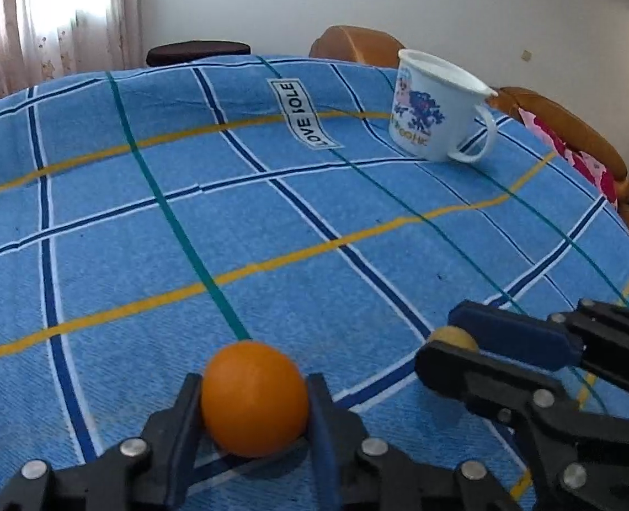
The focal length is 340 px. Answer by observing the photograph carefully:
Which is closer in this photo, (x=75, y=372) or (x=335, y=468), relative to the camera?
(x=335, y=468)

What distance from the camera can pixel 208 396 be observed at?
9.1 centimetres

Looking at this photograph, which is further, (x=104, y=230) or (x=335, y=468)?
(x=104, y=230)

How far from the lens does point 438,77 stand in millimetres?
258

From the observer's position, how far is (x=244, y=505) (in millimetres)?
88

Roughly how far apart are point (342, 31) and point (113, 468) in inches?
59.74

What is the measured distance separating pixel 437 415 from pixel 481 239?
151 millimetres

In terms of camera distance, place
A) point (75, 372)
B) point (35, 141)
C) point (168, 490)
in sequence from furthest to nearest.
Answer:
point (35, 141) → point (75, 372) → point (168, 490)

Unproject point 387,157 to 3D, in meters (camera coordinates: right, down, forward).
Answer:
(0.070, -0.092, 0.304)

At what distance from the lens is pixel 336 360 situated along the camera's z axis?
0.138 metres

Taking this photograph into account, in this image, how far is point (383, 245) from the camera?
0.197 m

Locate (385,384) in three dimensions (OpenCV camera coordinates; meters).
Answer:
(0.032, 0.053, 0.133)

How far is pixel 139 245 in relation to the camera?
162 millimetres

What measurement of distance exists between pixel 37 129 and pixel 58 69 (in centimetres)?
146.8

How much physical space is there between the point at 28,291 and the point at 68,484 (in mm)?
121

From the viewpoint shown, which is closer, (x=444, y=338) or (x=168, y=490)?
(x=168, y=490)

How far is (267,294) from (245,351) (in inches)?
2.17

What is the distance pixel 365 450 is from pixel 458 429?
74 millimetres

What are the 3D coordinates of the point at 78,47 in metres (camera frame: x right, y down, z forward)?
(-1.146, -1.171, 1.201)

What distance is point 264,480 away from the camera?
9.6cm

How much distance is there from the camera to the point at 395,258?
190 millimetres

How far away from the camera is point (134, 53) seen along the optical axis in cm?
168.6

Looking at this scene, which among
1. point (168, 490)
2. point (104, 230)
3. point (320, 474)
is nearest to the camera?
point (168, 490)
